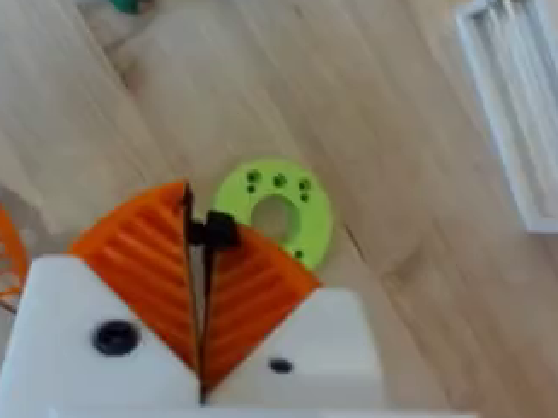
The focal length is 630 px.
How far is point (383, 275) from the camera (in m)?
0.472
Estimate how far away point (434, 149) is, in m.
0.489
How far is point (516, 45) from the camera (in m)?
0.480
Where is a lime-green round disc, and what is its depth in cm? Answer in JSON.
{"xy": [263, 179], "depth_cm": 44.0}
